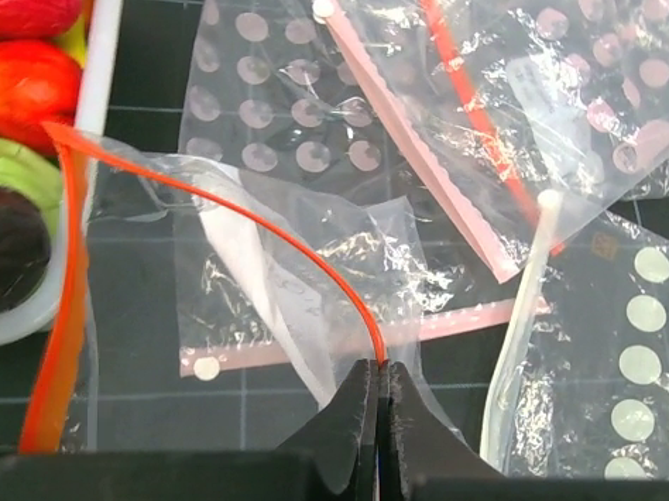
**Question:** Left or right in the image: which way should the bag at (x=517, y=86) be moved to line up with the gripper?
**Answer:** left

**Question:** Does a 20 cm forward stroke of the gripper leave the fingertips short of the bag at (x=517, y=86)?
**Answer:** yes

